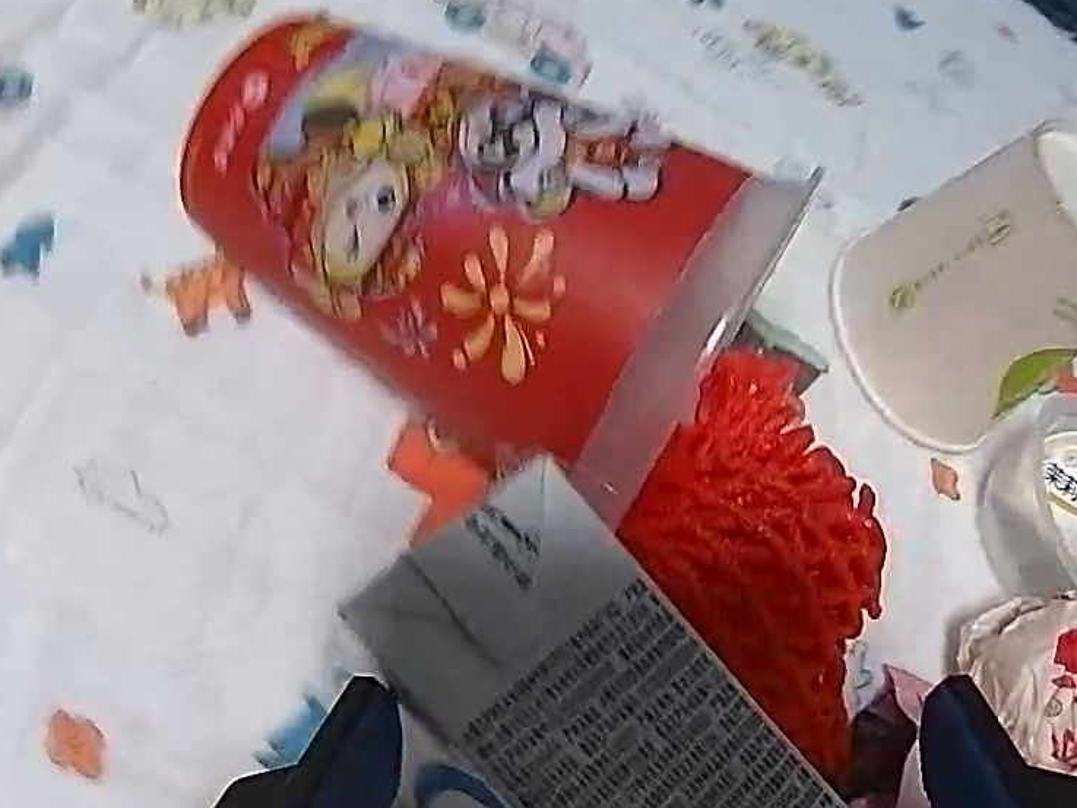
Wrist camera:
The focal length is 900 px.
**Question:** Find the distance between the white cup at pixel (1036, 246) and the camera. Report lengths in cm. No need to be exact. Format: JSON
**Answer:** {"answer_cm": 20}

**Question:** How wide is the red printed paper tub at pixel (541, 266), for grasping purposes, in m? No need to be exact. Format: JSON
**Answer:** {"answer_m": 0.06}

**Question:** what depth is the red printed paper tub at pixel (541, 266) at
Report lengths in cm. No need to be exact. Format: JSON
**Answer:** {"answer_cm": 14}

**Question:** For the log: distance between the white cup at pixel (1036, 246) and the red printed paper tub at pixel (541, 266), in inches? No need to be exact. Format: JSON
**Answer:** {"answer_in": 5}

